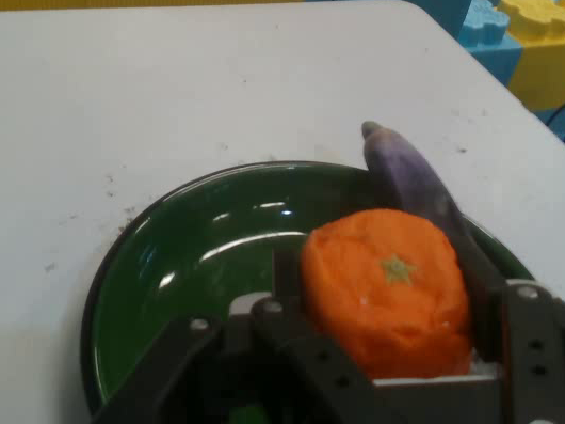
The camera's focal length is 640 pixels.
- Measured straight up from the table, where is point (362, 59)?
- About 0.0 cm.
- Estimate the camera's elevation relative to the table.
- About 27.0 cm.
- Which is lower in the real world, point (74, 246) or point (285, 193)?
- Point (74, 246).
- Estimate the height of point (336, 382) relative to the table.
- About 17.8 cm.
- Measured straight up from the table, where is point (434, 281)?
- About 15.2 cm.
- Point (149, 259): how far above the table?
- About 2.1 cm.
